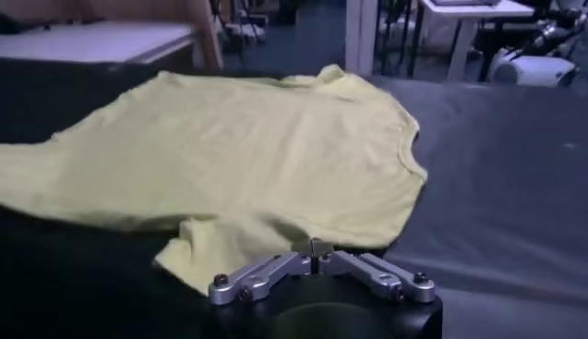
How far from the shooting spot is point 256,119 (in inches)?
21.82

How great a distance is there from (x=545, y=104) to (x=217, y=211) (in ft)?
1.990

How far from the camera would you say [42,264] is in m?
0.321

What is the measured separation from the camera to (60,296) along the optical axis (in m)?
0.288

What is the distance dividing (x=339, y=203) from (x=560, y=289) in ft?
0.706

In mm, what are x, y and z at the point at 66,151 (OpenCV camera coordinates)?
(-381, -29, 509)

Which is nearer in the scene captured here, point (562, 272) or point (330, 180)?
point (562, 272)

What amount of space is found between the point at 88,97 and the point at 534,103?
38.38 inches

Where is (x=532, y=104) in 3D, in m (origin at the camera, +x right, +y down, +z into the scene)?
(0.440, -0.119, 0.553)

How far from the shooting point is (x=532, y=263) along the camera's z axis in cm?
28.1

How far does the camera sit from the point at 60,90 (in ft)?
2.631

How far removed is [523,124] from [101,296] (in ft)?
2.072

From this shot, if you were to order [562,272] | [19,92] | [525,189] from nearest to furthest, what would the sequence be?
1. [562,272]
2. [525,189]
3. [19,92]

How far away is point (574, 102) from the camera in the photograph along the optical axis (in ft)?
1.780

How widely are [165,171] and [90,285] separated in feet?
0.605

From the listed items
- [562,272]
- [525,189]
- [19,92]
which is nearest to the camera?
[562,272]

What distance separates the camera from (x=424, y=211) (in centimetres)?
34.7

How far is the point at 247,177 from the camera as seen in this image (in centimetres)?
41.6

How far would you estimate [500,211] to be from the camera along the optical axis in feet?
1.116

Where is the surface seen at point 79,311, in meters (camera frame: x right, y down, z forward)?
(-0.195, 0.129, 0.273)

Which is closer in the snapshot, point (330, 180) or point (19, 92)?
point (330, 180)

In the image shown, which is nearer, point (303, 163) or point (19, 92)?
point (303, 163)

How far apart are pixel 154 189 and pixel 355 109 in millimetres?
372
